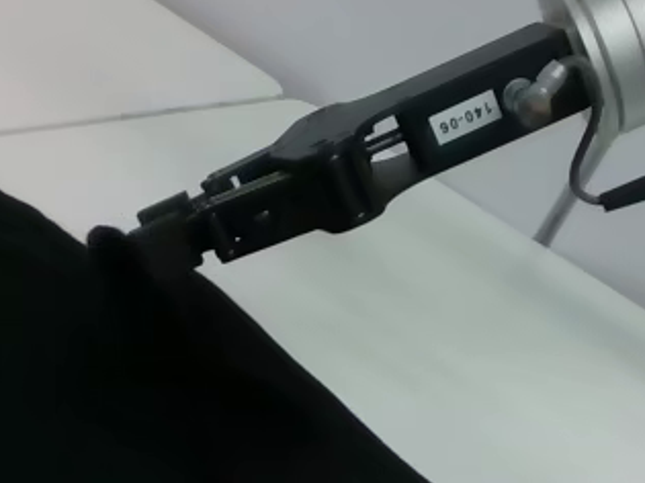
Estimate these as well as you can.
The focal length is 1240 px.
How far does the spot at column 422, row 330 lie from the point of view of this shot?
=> Around 61.6 centimetres
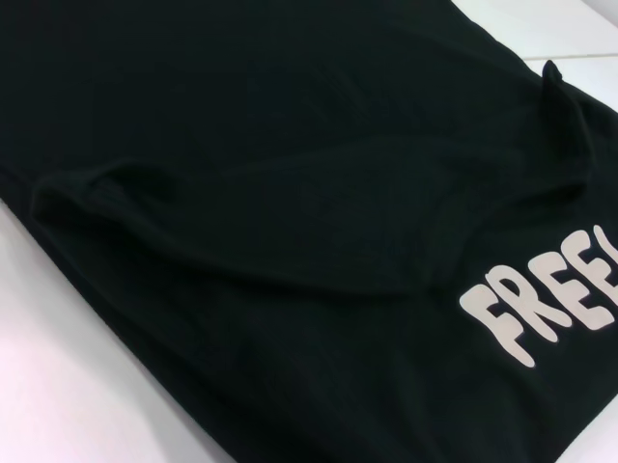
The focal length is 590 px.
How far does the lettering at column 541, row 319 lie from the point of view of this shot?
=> Around 32.7 centimetres
